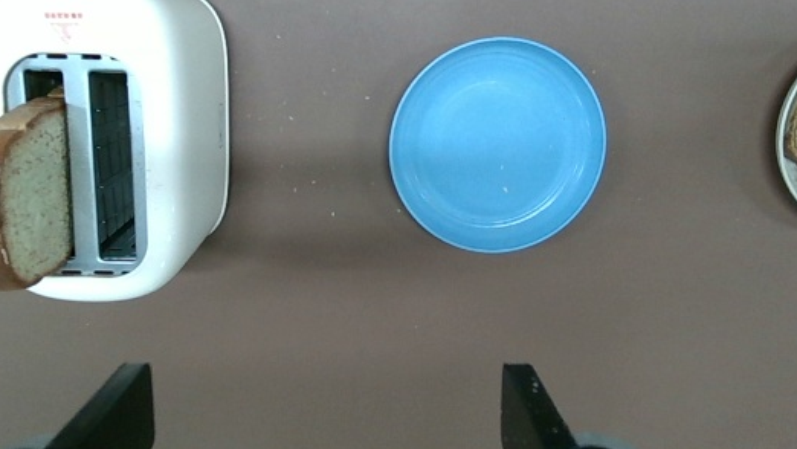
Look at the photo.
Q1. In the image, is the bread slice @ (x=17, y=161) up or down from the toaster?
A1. Down.

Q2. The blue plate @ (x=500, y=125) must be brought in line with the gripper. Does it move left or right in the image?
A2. Left.

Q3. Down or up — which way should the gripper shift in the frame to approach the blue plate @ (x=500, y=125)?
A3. Up.

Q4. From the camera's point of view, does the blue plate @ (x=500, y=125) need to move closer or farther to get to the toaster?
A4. Closer.

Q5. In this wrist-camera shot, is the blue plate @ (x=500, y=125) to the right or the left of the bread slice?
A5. Right.

